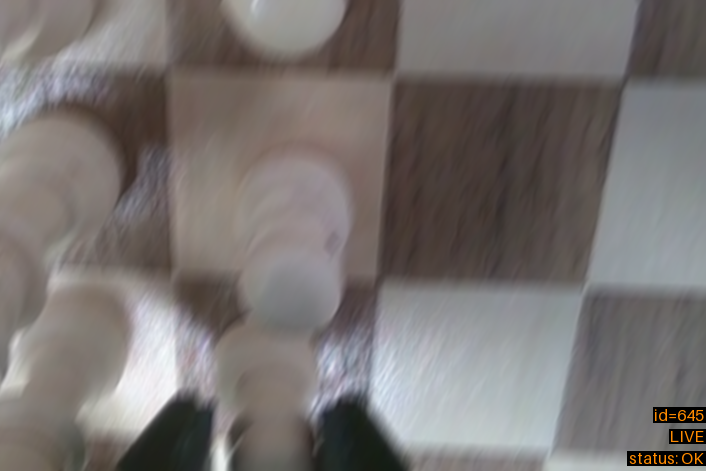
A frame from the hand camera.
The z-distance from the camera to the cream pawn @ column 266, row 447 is 8.6 centimeters.
